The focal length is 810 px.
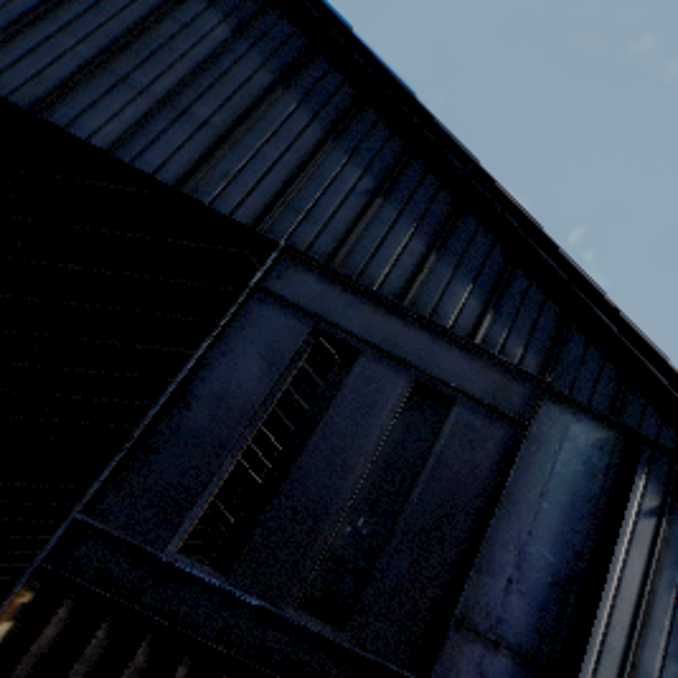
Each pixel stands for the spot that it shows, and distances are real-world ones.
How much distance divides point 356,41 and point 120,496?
34.3 feet

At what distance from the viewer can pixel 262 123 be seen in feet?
50.2

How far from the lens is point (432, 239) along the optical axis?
47.3 ft

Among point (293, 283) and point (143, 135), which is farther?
point (143, 135)

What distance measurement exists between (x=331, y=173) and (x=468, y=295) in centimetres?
318

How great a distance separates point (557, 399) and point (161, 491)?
6.24 metres

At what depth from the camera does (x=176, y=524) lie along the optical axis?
9846 mm

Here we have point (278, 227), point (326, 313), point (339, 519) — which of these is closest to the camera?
point (339, 519)

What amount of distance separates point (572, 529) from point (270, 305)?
545cm

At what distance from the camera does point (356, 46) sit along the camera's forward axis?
1692 centimetres

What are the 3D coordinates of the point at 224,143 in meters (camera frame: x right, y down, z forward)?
(-1.74, -3.00, 14.72)

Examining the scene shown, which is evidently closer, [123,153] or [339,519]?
[339,519]

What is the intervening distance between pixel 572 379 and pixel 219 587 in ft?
22.2

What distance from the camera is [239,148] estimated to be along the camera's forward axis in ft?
48.3

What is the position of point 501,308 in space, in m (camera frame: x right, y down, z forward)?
(2.76, -0.45, 13.74)

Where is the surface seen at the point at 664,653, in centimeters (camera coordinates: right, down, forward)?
(447, 426, 1010)

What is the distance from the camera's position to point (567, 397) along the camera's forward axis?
12679mm

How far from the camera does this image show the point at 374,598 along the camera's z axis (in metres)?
9.68

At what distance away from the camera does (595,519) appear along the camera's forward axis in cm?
1132

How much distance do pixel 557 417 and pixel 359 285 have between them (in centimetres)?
368

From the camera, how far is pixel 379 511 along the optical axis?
1069 centimetres

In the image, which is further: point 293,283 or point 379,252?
point 379,252

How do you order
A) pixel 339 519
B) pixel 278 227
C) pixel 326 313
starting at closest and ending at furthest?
pixel 339 519
pixel 326 313
pixel 278 227
